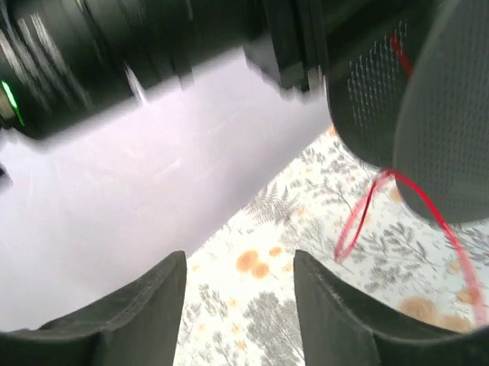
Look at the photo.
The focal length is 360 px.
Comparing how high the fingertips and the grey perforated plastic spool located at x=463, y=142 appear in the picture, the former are lower.
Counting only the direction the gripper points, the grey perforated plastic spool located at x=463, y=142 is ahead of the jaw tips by 5.9 cm.
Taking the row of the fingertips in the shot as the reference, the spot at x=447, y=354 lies below it.
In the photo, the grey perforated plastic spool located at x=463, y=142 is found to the right of the gripper.
